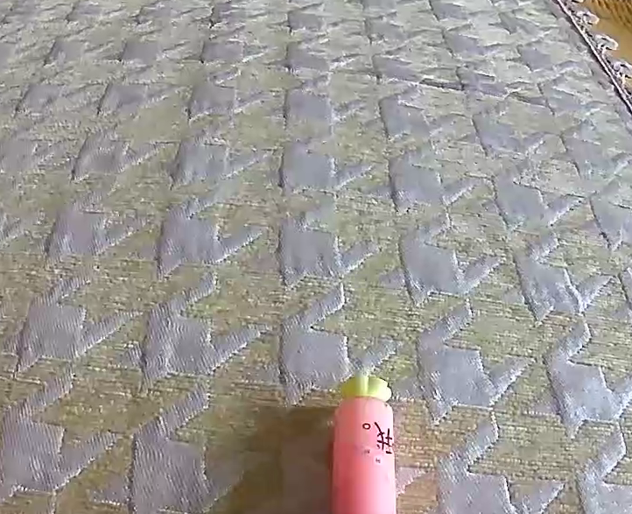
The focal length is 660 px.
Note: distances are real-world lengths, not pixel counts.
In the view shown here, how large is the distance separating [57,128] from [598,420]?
254mm

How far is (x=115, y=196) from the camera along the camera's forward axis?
250 mm

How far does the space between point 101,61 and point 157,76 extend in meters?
0.038

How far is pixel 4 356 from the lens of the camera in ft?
0.649

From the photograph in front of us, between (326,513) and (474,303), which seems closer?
(326,513)

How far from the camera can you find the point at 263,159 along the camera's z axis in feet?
0.885

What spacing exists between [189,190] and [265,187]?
3.0cm

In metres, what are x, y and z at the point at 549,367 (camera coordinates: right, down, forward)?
(0.077, 0.035, 0.206)

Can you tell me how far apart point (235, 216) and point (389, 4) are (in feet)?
0.691

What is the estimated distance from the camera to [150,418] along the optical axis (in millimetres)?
185

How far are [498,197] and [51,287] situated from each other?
17.6 cm

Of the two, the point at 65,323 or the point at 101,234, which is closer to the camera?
the point at 65,323

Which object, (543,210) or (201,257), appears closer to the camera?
(201,257)

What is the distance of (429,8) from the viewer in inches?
15.22

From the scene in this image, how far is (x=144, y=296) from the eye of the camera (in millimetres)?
218

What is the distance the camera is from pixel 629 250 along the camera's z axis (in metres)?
0.250

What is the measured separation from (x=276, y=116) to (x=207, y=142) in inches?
1.37

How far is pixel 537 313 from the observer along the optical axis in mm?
222

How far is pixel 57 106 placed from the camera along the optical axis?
0.294 metres

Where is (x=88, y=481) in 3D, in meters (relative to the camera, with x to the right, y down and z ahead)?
(-0.065, 0.061, 0.170)

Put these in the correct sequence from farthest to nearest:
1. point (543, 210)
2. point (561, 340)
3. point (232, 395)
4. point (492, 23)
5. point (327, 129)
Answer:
point (492, 23), point (327, 129), point (543, 210), point (561, 340), point (232, 395)

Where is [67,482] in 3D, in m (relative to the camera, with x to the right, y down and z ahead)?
(-0.072, 0.061, 0.170)

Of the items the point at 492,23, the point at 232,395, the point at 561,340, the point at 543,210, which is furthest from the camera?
the point at 492,23
